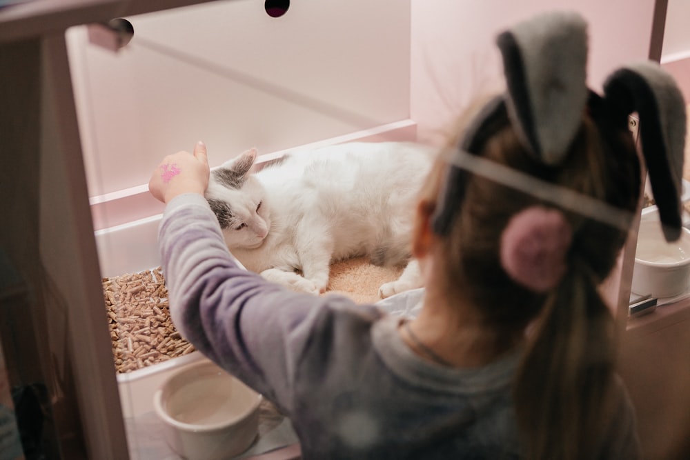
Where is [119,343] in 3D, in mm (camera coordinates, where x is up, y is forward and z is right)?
(-131, 831, -260)

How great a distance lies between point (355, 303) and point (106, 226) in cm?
30

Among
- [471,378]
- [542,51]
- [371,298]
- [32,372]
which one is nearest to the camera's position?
[542,51]

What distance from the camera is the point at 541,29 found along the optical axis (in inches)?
22.0

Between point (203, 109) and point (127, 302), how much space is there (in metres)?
0.25

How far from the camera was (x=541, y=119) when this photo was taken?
1.83 feet

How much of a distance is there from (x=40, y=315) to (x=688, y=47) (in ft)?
3.32

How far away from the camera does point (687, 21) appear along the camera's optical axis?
1190 millimetres

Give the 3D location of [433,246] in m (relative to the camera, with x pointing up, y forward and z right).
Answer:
(-0.01, 0.64, 0.08)

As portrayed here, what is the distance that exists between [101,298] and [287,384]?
216mm

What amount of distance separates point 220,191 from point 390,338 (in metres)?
0.36

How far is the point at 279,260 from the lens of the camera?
91 centimetres

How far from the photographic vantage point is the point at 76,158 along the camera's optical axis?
2.25 feet

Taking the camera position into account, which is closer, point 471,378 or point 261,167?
point 471,378

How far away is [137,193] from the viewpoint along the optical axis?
2.90 ft

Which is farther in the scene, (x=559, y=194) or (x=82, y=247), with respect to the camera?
(x=82, y=247)

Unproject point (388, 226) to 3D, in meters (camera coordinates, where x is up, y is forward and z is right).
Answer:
(0.00, 0.84, 0.05)

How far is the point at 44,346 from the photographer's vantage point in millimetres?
945

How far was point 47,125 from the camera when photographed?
70 centimetres

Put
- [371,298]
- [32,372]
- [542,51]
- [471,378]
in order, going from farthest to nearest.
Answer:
[32,372], [371,298], [471,378], [542,51]

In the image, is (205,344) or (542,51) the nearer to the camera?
(542,51)

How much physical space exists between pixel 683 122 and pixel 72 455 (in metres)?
0.86

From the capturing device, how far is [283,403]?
74 cm
